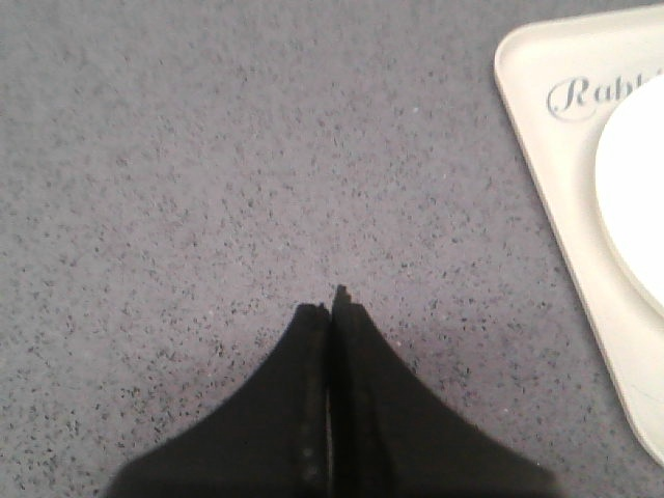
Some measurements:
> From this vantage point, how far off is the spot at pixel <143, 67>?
Roughly 34.9 centimetres.
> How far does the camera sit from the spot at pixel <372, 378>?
8.4 centimetres from the camera.
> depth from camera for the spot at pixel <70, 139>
It's roughly 32.2 centimetres from the lens.
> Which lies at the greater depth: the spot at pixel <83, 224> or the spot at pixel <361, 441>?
The spot at pixel <83, 224> is deeper.
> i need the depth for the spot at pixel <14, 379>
Around 25.2 centimetres.
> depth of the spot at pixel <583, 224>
27.8 centimetres from the camera.
